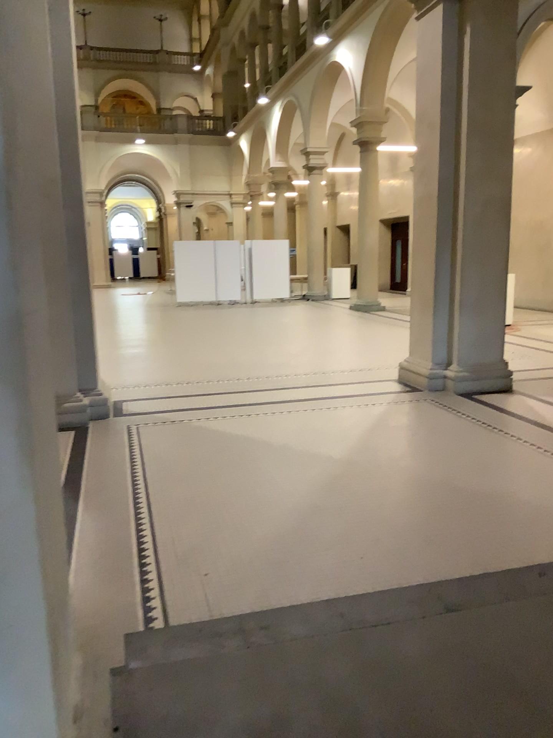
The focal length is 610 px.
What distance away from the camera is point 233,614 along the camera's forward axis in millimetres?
2580

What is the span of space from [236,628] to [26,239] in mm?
1843

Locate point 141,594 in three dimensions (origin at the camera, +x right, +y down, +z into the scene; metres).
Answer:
(-0.60, 1.05, 2.74)

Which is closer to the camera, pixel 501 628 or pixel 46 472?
pixel 46 472

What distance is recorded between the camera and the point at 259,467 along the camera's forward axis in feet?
14.2

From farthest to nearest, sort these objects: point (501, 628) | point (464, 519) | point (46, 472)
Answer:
point (464, 519), point (501, 628), point (46, 472)

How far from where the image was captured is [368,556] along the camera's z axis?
3027mm

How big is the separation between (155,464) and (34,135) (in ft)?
11.3

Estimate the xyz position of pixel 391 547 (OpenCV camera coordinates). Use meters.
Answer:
(0.59, 0.95, 3.12)

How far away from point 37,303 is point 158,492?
278 centimetres

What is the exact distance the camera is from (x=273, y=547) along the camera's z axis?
3133 mm

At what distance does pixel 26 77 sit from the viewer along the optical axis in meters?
1.22

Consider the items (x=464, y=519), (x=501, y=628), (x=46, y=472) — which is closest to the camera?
(x=46, y=472)

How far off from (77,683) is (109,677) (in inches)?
20.0

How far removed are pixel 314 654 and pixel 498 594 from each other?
0.93 meters

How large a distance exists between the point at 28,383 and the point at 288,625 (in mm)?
1693

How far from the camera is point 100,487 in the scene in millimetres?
4016

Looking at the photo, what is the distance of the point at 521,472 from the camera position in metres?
4.17

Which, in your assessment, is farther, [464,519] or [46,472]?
[464,519]

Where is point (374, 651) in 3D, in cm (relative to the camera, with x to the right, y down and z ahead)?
(38, 111, 233)

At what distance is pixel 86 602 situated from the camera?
2.68 metres

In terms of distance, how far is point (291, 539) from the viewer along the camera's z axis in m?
3.23
